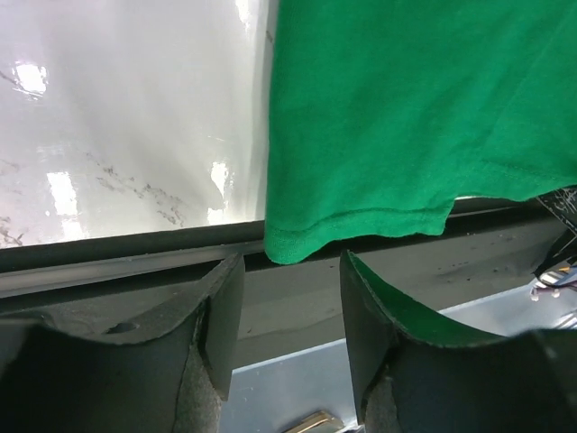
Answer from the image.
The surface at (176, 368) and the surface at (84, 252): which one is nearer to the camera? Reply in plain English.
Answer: Of the surface at (84, 252) and the surface at (176, 368), the one nearer the lens is the surface at (176, 368).
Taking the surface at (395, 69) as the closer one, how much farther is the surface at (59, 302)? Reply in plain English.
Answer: The additional distance from the camera to the surface at (59, 302), beyond the surface at (395, 69), is 2.5 centimeters.
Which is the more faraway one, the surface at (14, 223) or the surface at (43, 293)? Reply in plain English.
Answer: Of the surface at (14, 223) and the surface at (43, 293), the camera is farther from the surface at (43, 293).
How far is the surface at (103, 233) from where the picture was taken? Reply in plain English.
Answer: The distance between the lens and the surface at (103, 233) is 13.6 centimeters.
